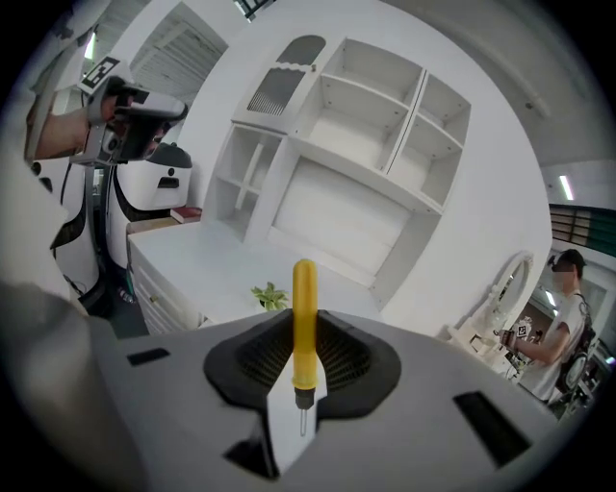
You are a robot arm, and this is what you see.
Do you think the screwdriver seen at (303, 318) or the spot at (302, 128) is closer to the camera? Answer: screwdriver seen at (303, 318)
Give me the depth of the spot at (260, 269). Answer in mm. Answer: 528
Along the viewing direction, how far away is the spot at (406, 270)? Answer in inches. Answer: 22.1
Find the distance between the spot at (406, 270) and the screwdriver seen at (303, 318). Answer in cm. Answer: 63.4
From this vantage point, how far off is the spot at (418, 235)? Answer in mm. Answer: 570
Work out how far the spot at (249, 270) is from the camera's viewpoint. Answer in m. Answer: 0.490
